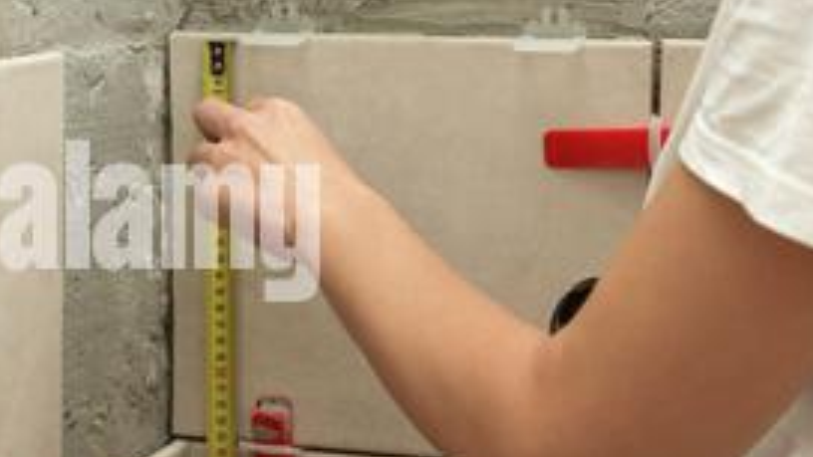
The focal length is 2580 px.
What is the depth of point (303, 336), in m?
1.818
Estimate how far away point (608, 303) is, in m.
1.272
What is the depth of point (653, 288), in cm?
124.9
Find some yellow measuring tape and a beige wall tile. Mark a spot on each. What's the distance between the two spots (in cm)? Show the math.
Yellow measuring tape: at (219, 309), depth: about 182.7 cm
Beige wall tile: at (437, 186), depth: about 176.9 cm
Gap in the image plane: about 17.1 cm
Depth gap = 182.7 - 176.9 = 5.8 cm
Straight-line distance = sqrt(gap in the image plane^2 + depth gap^2) = sqrt(17.1^2 + 5.8^2) = 18.1 cm
